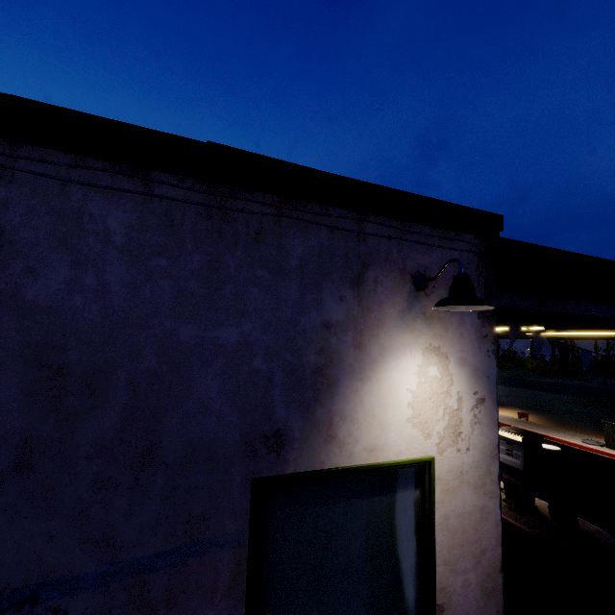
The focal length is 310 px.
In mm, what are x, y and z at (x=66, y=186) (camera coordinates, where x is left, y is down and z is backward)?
(1613, -808, -2061)

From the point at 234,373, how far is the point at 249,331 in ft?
1.11

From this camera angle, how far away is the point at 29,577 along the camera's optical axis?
183 centimetres

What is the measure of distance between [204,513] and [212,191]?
2.38 meters

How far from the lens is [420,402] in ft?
9.64

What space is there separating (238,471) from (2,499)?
138 centimetres

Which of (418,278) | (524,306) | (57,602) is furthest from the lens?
(524,306)

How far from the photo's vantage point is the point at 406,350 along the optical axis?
2932 millimetres

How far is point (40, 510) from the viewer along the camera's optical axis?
187 cm

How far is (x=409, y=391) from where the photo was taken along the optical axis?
2904mm

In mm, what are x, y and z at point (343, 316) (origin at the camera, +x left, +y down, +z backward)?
(-319, 81, -2721)

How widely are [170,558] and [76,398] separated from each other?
49.6 inches

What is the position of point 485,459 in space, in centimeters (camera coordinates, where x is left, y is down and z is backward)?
(-184, 157, -317)

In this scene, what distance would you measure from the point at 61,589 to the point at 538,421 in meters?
18.4

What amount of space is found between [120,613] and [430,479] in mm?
2547

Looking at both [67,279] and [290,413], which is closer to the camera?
[67,279]

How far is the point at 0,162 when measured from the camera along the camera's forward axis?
195cm

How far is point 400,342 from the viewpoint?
291 cm

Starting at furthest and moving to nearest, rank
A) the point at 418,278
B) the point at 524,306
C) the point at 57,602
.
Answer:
1. the point at 524,306
2. the point at 418,278
3. the point at 57,602

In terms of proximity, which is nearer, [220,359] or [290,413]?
[220,359]

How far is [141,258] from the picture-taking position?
219 cm

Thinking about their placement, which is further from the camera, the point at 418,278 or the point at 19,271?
the point at 418,278

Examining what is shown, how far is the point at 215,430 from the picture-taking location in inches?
89.2
